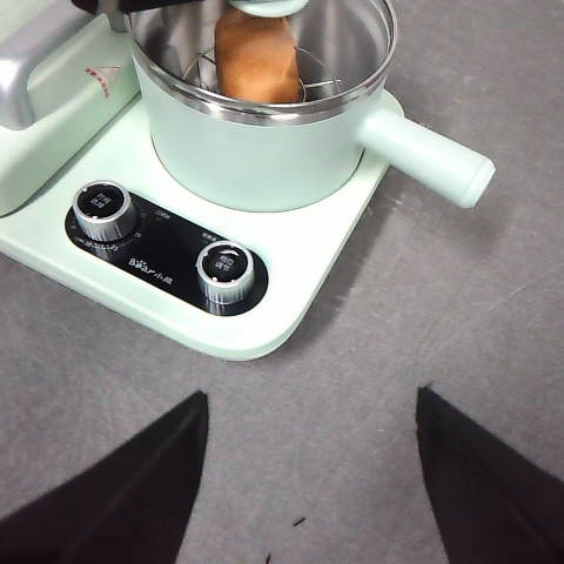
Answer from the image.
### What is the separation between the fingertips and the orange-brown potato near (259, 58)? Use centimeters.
24.3 cm away.

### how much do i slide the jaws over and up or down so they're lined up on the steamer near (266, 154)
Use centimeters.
Slide 2.6 cm left and 2.9 cm up.

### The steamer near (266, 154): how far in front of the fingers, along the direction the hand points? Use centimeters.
About 20.9 cm, forward only.

